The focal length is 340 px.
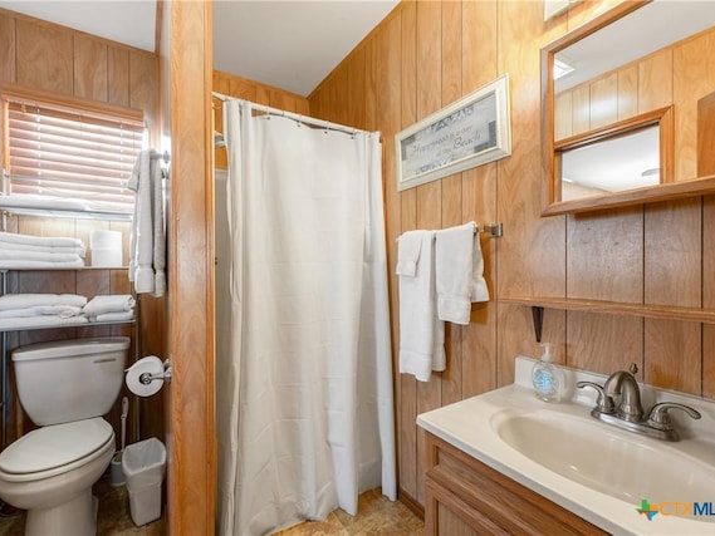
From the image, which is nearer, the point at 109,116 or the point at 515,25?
the point at 515,25

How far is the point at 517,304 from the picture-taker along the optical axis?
3.90 feet

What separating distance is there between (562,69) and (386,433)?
1.64m

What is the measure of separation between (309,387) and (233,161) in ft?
3.45

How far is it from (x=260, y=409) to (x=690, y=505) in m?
1.31

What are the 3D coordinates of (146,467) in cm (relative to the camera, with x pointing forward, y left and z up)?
(158, 101, -95)

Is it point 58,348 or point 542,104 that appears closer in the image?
point 542,104

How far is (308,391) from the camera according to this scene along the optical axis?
1558mm

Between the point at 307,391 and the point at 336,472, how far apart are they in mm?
437

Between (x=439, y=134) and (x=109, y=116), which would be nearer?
(x=439, y=134)

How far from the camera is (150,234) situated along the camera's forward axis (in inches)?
48.7

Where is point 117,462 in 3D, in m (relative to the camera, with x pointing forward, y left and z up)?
(1.83, 1.34, -1.08)

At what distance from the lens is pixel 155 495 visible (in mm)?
1572

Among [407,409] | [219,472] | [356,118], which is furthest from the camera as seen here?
[356,118]

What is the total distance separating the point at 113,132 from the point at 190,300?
1631 millimetres

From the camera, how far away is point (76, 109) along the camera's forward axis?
1.87 m

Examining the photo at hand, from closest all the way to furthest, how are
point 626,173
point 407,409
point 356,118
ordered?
point 626,173 < point 407,409 < point 356,118

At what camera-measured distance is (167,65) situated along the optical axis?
45.5 inches

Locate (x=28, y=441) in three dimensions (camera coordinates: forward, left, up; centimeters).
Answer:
(140, 142, -74)

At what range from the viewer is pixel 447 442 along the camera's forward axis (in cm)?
90

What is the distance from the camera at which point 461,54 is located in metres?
1.39

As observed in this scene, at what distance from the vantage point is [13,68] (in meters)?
1.72

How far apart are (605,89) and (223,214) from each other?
4.73ft
